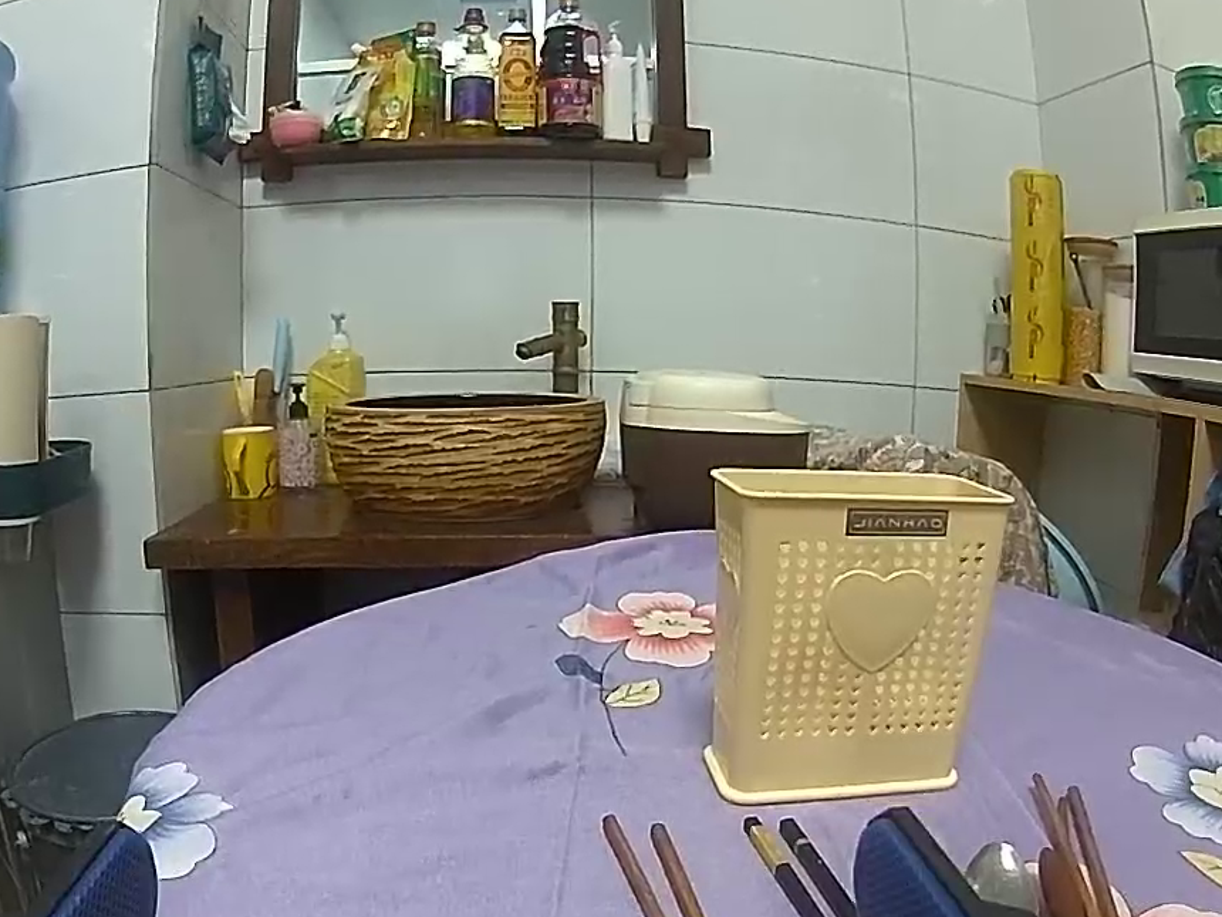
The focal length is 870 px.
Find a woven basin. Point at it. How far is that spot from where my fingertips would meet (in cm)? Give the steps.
Where the fingertips would meet: at (504, 799), depth ≈ 13.1 cm
Woven basin: at (419, 455), depth ≈ 103.7 cm
Forward = object depth - fingertip depth = 103.7 - 13.1 = 90.6 cm
Right of the fingertips ≈ -10.3 cm
Down from the fingertips ≈ -17.3 cm
Distance = √(forward² + right² + down²) = √(90.6² + (-10.3)² + (-17.3)²) = 92.8 cm
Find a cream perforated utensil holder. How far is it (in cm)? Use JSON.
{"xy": [854, 583], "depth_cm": 37.5}
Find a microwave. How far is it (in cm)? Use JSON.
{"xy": [1217, 346], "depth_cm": 83.8}
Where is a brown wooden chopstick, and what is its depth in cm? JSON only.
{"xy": [617, 839], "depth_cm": 37.5}
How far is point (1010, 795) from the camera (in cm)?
39.2
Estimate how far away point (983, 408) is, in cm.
142.0
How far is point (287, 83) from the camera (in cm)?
128.6
